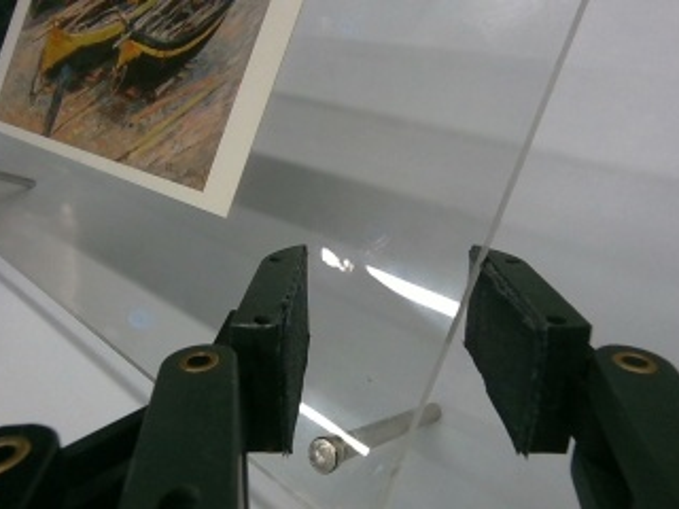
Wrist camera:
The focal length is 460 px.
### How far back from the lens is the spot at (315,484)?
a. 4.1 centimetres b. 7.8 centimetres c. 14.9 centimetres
c

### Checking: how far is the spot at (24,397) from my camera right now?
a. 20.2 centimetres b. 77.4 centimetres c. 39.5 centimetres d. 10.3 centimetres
a

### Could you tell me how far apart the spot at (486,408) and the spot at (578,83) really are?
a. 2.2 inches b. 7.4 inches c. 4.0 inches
b

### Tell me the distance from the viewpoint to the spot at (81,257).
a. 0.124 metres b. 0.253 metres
b

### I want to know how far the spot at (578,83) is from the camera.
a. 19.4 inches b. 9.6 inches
b

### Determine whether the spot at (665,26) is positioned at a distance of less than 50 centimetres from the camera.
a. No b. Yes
b

